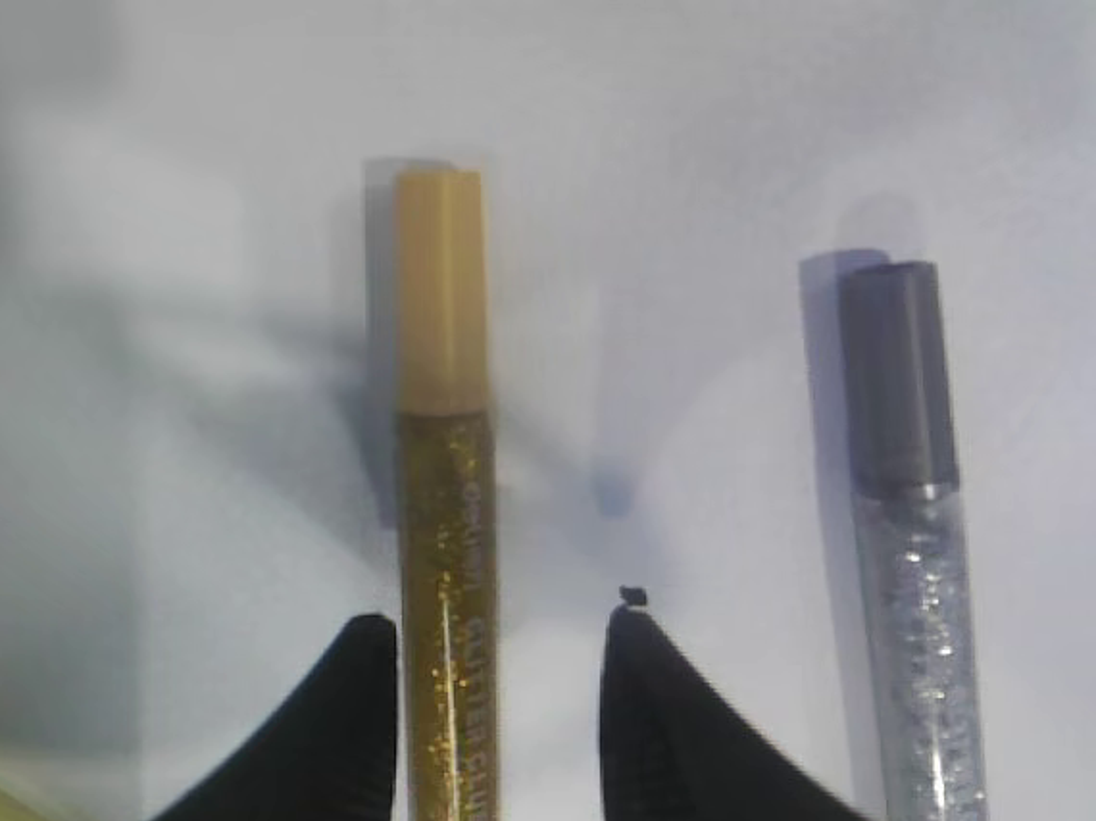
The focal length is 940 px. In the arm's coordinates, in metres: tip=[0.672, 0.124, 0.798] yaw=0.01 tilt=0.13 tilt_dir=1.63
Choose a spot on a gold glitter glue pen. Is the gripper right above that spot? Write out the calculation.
Gold glitter glue pen: at (439, 222)
Where the gripper would land: (499, 622)
Offset right in the image: about -0.008 m
Offset up in the image: about 0.057 m
Image right, in the arm's axes = (cos(yaw), sin(yaw)) = (cos(0.01), sin(0.01)) = (1.000, 0.010)
Image up, in the arm's axes = (-sin(yaw), cos(yaw)) = (-0.010, 1.000)
Move = offset right * image right + offset up * image up = -0.008 * (1.000, 0.010) + 0.057 * (-0.010, 1.000) = (-0.009, 0.057) m
Goal = tip + move = (0.672, 0.124) + (-0.009, 0.057) = (0.663, 0.181) m
Distance to move = sqrt((-0.009)^2 + 0.057^2) = 0.058 m
Lined up (within 0.02 m)? 0.058 >= 0.02, so no
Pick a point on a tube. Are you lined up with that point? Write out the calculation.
Tube: at (900, 433)
Where the gripper would land: (499, 622)
Offset right in the image: about 0.056 m
Offset up in the image: about 0.027 m
Image right, in the arm's axes = (cos(yaw), sin(yaw)) = (cos(0.01), sin(0.01)) = (1.000, 0.010)
Image up, in the arm's axes = (-sin(yaw), cos(yaw)) = (-0.010, 1.000)
Move = offset right * image right + offset up * image up = 0.056 * (1.000, 0.010) + 0.027 * (-0.010, 1.000) = (0.056, 0.028) m
Goal = tip + move = (0.672, 0.124) + (0.056, 0.028) = (0.728, 0.152) m
Distance to move = sqrt(0.056^2 + 0.028^2) = 0.063 m
Lined up (within 0.02 m)? 0.063 >= 0.02, so no
